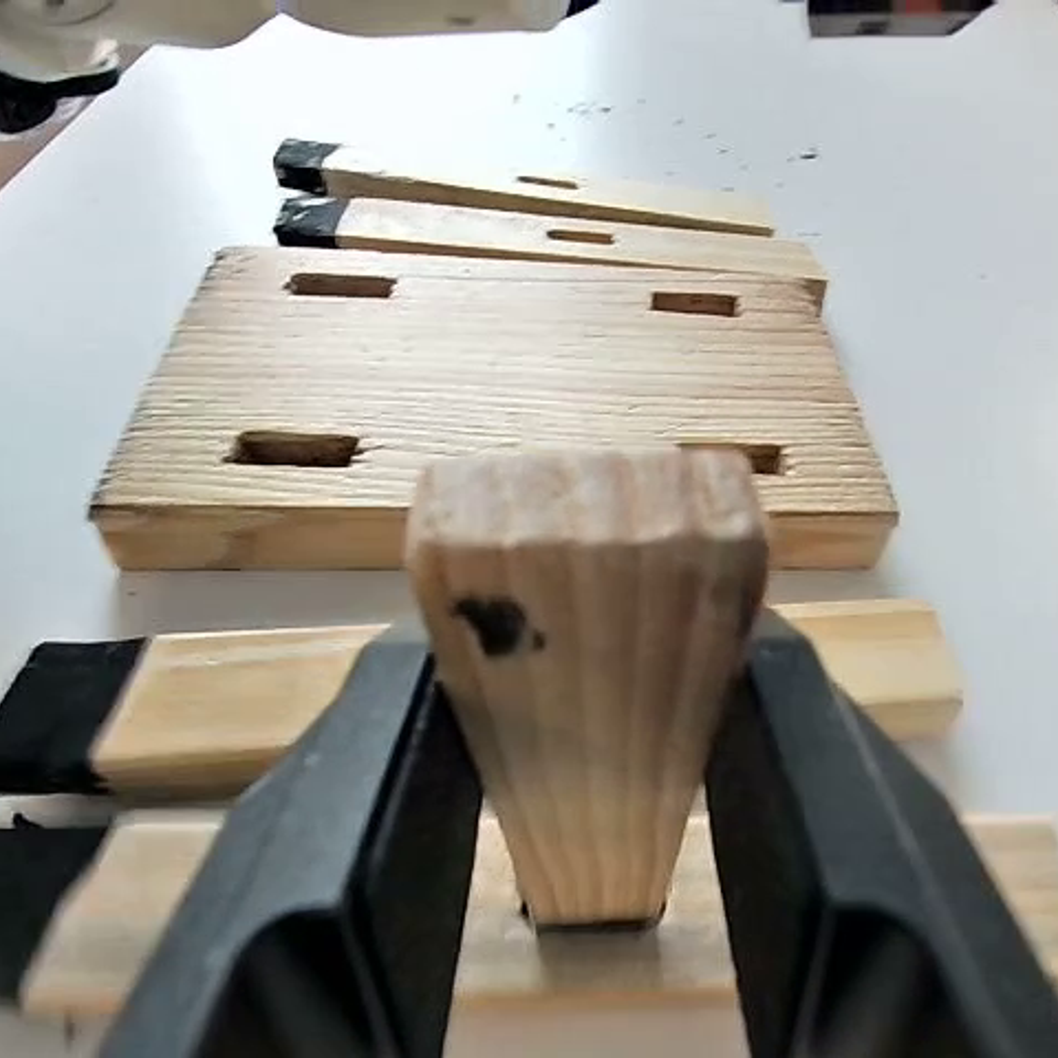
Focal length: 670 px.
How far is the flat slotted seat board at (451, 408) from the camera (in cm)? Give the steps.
Actual span ≈ 21.1 cm
Endpoints: (135, 408), (858, 408)
Span in pixels = 858 - 135 = 723 px
Depth = focal length × actual span / span in pixels = 670 × 21.1 / 723 = 19.6 cm
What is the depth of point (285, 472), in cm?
17.8
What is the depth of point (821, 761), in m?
0.062
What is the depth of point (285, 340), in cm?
20.7
